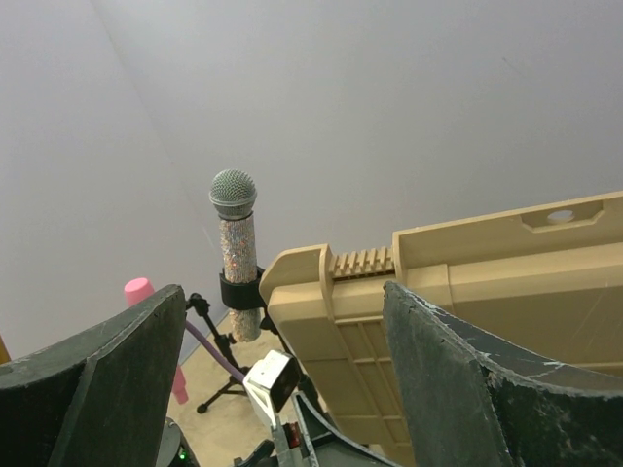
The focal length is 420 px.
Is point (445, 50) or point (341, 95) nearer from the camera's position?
point (445, 50)

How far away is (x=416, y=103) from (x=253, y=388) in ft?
1.57

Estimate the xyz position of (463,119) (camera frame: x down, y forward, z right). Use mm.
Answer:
(-164, 623, 218)

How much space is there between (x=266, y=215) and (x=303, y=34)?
0.41 metres

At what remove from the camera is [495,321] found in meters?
0.28

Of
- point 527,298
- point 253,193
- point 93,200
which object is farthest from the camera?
point 93,200

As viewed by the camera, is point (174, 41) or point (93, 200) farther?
point (93, 200)

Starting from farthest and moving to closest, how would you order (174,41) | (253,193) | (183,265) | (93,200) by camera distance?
(183,265) → (93,200) → (174,41) → (253,193)

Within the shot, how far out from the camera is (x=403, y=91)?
0.64m

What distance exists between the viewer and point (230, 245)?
48.1 cm

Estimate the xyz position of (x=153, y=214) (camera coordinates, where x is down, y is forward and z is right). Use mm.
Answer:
(-44, 974, -374)

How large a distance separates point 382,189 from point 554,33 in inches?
13.18

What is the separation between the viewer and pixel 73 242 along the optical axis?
82.4cm

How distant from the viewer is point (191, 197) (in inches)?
41.29

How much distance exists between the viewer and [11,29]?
737 millimetres

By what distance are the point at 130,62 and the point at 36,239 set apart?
41.7 cm

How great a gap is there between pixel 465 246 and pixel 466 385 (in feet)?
0.70

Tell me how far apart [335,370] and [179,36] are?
2.290 feet

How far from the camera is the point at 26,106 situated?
0.76m

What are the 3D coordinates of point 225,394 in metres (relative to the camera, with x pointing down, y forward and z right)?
(0.320, 0.825, -0.172)

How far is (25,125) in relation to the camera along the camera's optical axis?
0.76 metres

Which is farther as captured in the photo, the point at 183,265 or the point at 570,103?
the point at 183,265

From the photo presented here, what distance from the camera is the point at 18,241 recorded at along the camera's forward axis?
2.434ft
